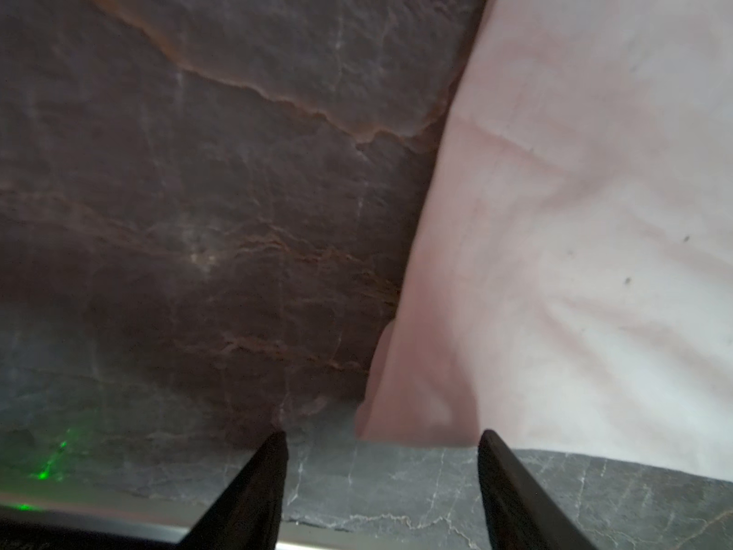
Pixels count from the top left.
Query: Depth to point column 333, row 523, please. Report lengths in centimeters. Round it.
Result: 12 cm
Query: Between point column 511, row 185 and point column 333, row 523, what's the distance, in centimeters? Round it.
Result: 13 cm
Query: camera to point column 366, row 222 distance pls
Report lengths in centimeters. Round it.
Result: 9 cm
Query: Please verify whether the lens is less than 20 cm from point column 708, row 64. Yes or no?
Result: yes
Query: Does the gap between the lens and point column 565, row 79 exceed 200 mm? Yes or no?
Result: no
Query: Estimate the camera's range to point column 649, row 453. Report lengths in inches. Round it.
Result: 5 in
